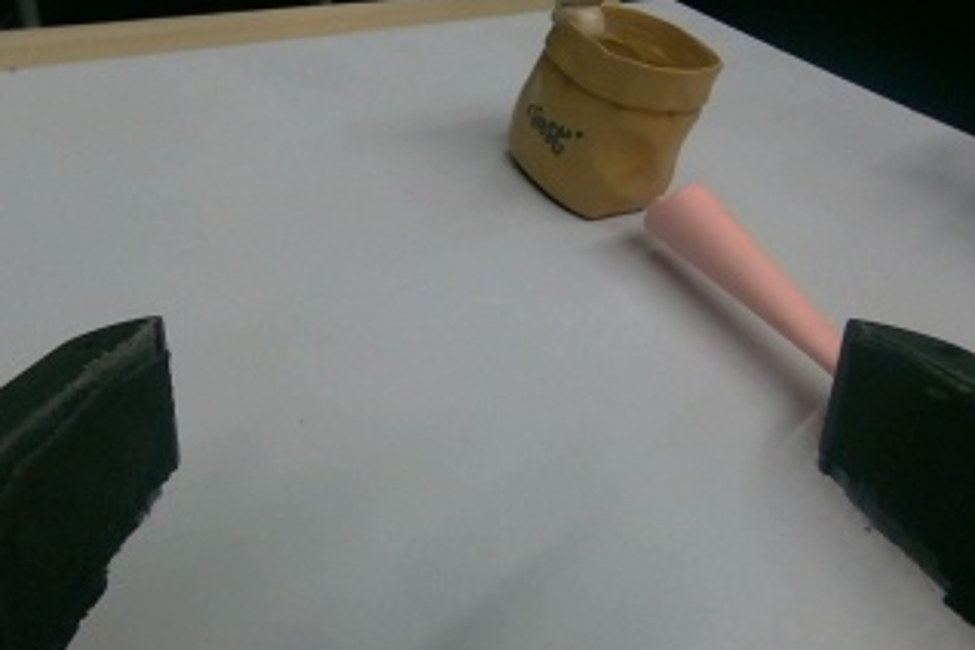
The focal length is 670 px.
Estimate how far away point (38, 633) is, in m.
0.06
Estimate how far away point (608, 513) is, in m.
0.20
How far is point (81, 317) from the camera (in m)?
0.21
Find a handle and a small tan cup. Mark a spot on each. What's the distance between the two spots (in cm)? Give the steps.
Handle: pixel (694, 225), depth: about 27.8 cm
Small tan cup: pixel (617, 87), depth: about 27.7 cm
Gap across the image: about 6.6 cm
Depth gap = 27.8 - 27.7 = 0.1 cm
Straight-line distance = sqrt(gap across the image^2 + depth gap^2) = sqrt(6.6^2 + 0.1^2) = 6.6 cm
